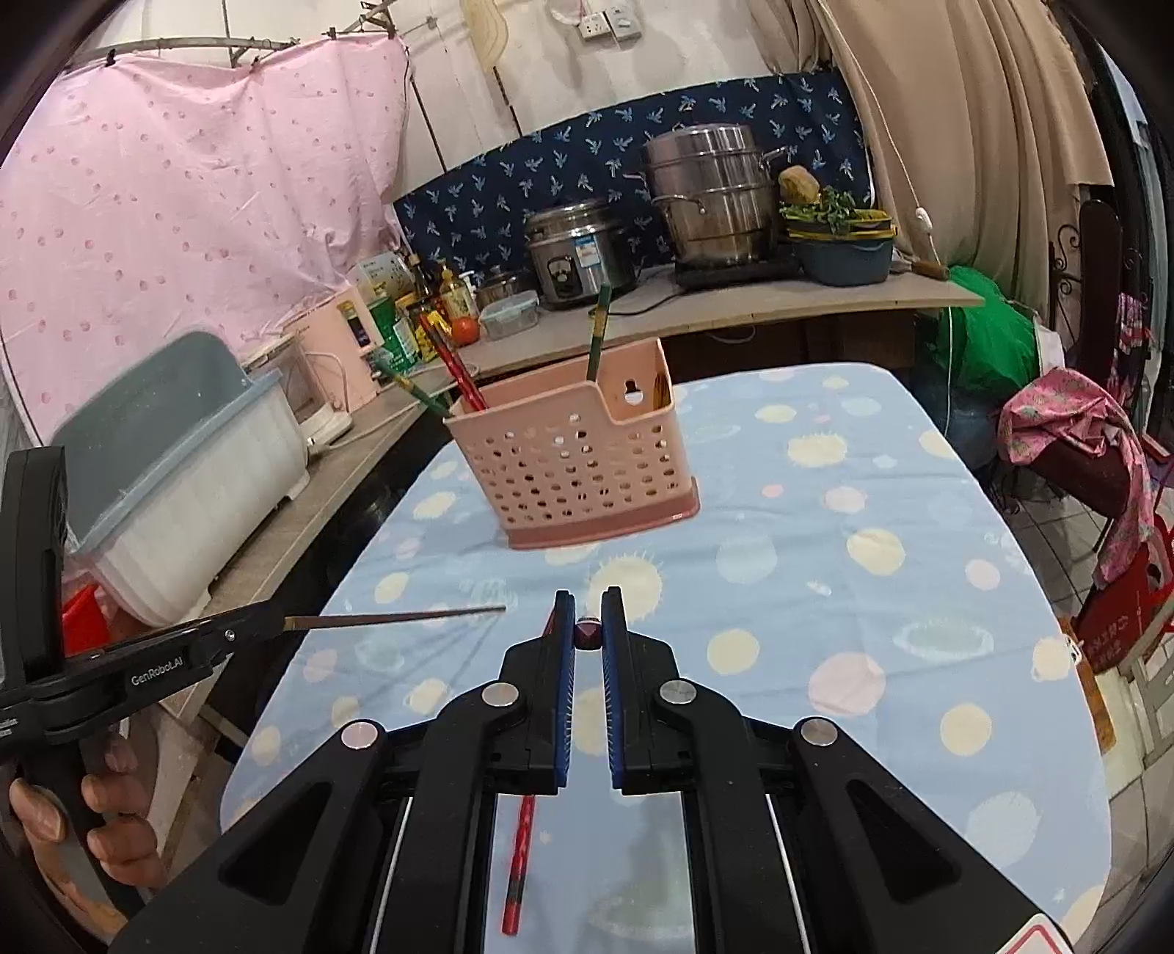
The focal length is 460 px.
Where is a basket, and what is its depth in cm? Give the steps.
Location: (572, 459)
Opposite edges: (478, 479), (678, 425)
Span in pixels = sqrt((678 - 478)^2 + (479 - 425)^2) = 207 px
Actual span: about 17.7 cm
Depth = focal length * actual span / span in pixels = 460 * 17.7 / 207 = 39.3 cm
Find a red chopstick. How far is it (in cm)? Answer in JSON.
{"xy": [515, 866], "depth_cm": 19.1}
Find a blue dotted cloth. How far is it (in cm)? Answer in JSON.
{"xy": [845, 577], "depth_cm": 28.2}
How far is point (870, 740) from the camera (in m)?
0.19
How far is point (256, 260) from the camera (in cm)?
71.1
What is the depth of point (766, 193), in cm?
76.4
